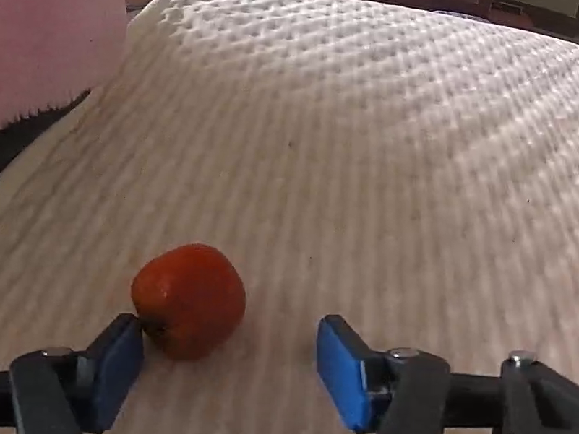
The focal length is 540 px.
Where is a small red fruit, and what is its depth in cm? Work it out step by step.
Position in the image: (189, 297)
Opposite edges: (164, 254), (216, 347)
Apparent size = √((216 − 164)² + (347 − 254)²) = 107 px
Real size ≈ 3.3 cm
Depth = focal length × real size ÷ apparent size = 540 × 3.3 ÷ 107 = 16.7 cm
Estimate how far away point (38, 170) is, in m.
0.23
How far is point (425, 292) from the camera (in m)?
0.20
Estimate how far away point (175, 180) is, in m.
0.24
